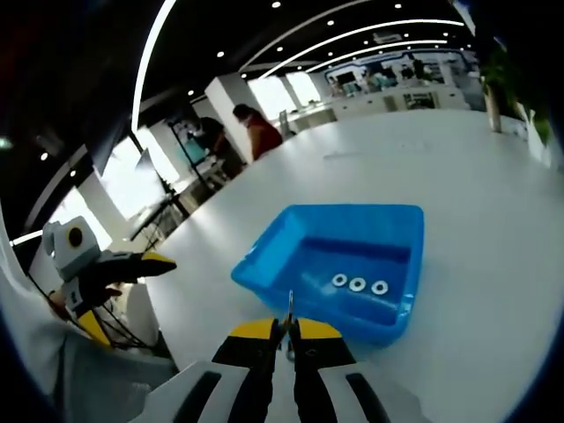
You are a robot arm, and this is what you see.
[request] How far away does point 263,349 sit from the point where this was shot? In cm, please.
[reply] 6.6 centimetres.
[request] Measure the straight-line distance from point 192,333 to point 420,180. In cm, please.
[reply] 42.5 centimetres.
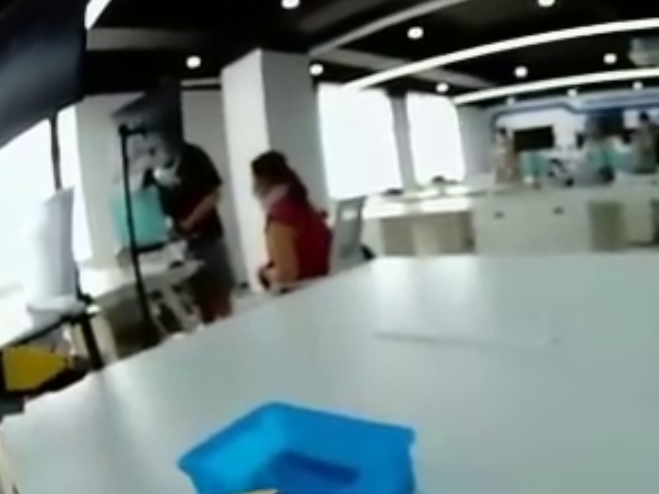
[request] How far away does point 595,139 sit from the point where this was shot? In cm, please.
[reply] 444.5 centimetres.
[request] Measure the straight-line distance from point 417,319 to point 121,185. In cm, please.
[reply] 178.8 centimetres.
